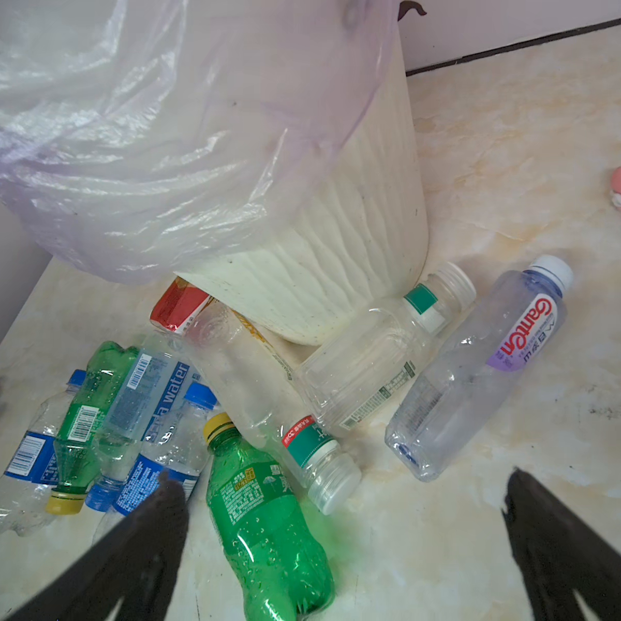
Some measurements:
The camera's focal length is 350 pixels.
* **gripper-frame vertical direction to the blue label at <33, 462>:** down
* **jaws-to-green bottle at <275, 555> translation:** 5.2 centimeters left / 16.8 centimeters down / 7.9 centimeters forward
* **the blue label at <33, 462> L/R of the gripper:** left
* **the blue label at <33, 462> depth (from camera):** 36.6 centimeters
